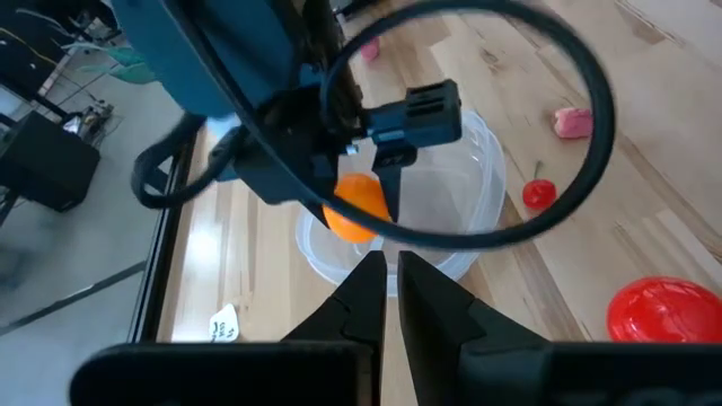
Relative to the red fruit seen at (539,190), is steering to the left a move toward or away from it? away from
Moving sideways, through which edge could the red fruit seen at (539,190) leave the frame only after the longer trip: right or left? left
